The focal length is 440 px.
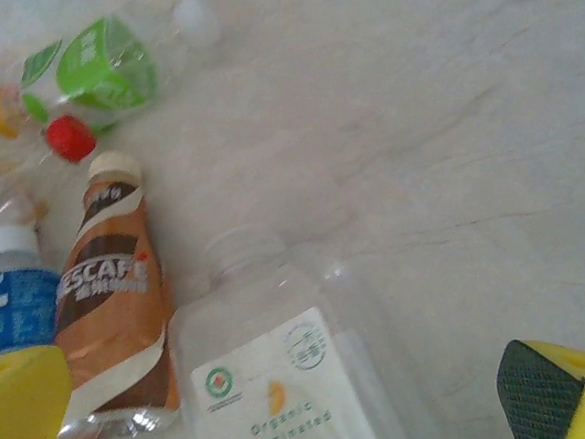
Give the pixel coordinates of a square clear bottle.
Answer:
(282,378)

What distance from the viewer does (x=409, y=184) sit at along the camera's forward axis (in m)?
0.226

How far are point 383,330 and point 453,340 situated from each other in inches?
1.22

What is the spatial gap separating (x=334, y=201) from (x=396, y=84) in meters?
0.077

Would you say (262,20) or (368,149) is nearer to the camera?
(368,149)

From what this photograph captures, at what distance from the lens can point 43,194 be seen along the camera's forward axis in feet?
1.050

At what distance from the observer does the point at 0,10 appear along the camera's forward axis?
456mm

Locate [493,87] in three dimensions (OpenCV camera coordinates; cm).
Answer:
(10.5, -6.8, 22.6)

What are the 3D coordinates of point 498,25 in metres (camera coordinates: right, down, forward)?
(0.113, -0.106, 0.236)

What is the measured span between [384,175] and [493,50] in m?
0.090

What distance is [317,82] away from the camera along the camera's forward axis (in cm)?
26.8

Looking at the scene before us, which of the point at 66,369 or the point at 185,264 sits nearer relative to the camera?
the point at 66,369

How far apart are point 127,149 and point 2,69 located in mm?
217

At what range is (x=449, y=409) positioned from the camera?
0.188 meters

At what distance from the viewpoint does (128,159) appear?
0.934ft

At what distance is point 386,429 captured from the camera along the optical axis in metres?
0.192

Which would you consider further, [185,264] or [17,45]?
[17,45]

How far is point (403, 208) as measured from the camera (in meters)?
0.223
